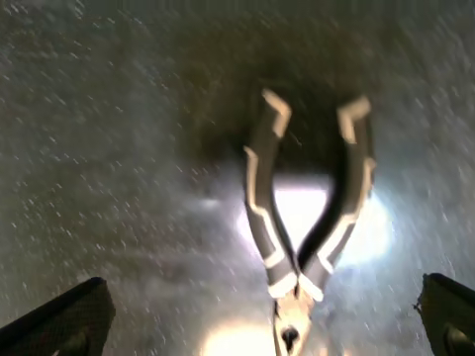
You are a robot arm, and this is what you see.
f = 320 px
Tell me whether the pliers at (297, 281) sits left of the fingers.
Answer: No
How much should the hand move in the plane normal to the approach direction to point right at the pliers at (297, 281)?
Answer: Right: 16 mm; down: 41 mm
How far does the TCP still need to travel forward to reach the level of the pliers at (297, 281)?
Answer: Roughly 49 mm
